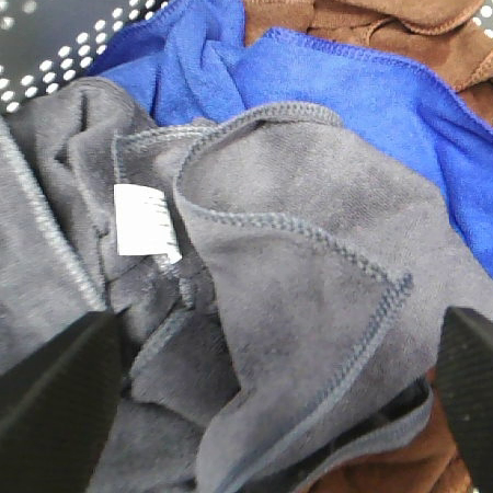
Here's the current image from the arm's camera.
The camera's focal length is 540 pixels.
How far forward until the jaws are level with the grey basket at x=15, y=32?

10.6cm.

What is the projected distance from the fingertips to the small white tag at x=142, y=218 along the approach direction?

8.5cm.

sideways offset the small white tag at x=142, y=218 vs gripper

Left: 4.9cm.

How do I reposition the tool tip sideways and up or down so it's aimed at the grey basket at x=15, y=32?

Left: 9.3cm / up: 6.1cm.

